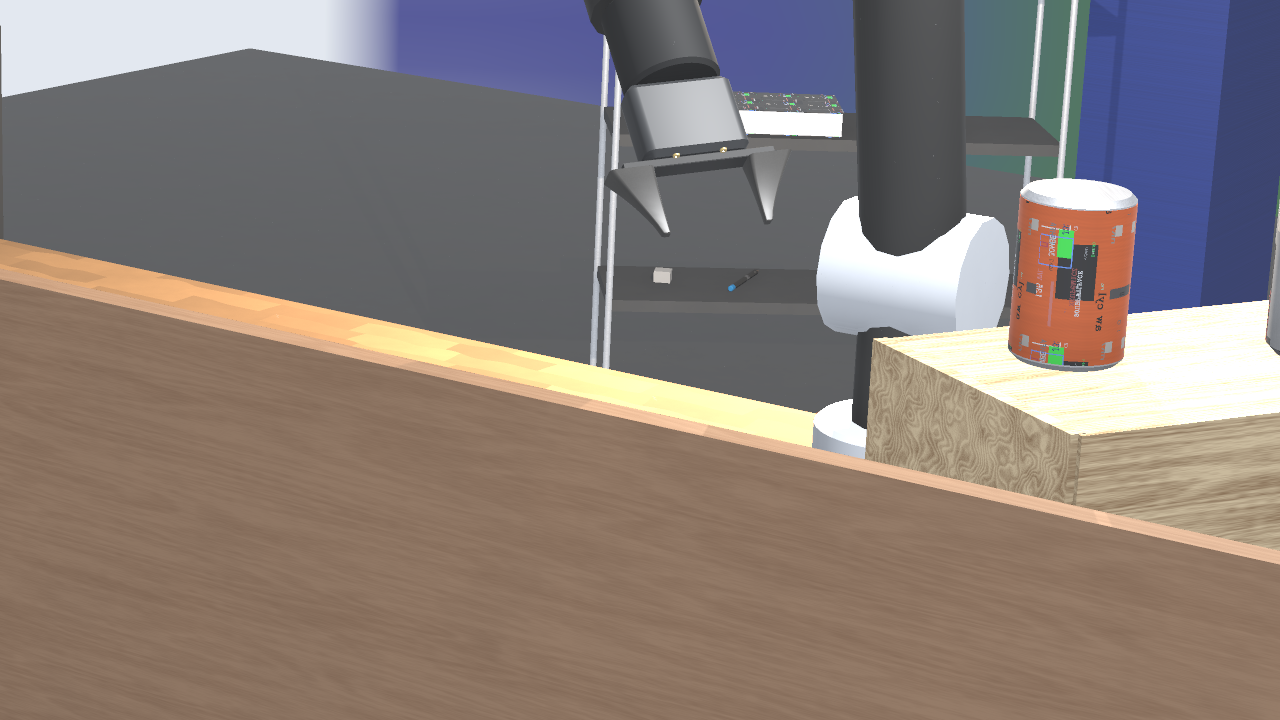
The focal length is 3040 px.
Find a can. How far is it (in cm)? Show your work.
Pixel: (1072, 274)
Edge pixels: (1063, 370), (1080, 179)
Span in pixels = sqrt((1080 - 1063)^2 + (370 - 179)^2) = 192 px
Actual span ≈ 12.2 cm
Depth = focal length * actual span / span in pixels = 3040 * 12.2 / 192 = 193.2 cm
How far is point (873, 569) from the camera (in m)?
1.614
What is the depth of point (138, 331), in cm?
185.4
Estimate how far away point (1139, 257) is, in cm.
460.6
